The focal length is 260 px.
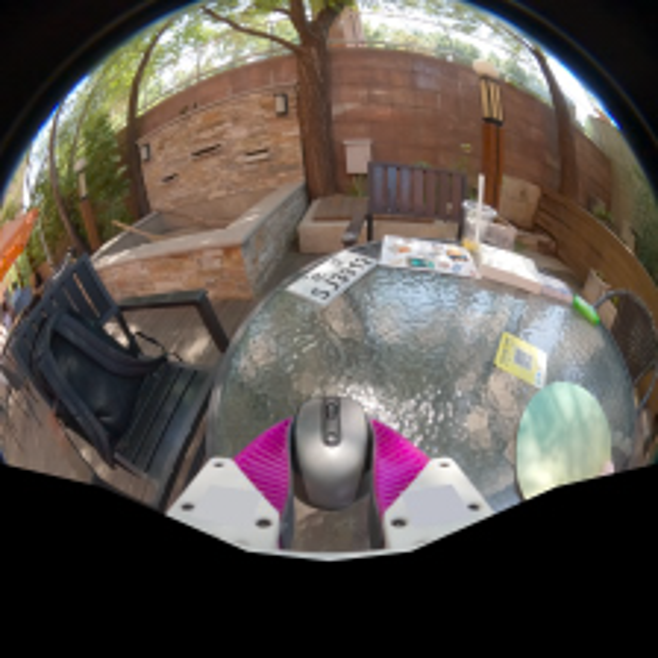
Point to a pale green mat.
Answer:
(562, 439)

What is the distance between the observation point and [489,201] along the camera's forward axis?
1.742 meters

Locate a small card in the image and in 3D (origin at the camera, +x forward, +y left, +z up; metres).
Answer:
[521,359], at (0.293, -0.278, -0.046)

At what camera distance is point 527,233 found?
2.303 metres

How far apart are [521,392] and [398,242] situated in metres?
0.435

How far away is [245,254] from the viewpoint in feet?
5.029

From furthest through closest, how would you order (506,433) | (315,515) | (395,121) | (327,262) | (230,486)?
(395,121) > (327,262) > (506,433) > (315,515) > (230,486)

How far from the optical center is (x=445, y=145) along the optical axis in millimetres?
2378

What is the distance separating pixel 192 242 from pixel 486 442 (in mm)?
1887

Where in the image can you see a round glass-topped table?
[383, 339]

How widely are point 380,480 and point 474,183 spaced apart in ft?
12.330

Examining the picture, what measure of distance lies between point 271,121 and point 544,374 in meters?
3.385

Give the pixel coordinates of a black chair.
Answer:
[104,368]

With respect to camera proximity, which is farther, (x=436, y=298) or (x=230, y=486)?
(x=436, y=298)

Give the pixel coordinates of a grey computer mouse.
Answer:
[330, 453]

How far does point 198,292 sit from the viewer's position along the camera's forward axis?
62.7 cm

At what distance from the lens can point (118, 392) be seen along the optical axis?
0.554m

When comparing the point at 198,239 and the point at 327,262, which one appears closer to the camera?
the point at 327,262

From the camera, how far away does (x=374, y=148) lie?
2.605 metres

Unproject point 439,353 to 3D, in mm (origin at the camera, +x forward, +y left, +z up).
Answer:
(317, -144, -34)

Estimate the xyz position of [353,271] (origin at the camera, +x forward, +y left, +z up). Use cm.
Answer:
(47.3, -4.6, 10.6)

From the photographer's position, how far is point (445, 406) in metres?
0.258
